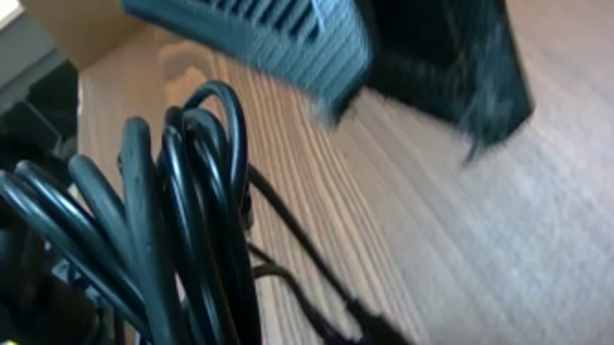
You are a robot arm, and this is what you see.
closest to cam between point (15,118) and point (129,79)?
That's point (129,79).
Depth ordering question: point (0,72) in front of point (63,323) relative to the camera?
No.
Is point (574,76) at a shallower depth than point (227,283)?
No.
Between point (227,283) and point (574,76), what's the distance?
Around 16.1 in, point to point.
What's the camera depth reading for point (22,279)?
16.0 in from the camera.
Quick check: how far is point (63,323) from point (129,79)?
It comes to 17.2 in.
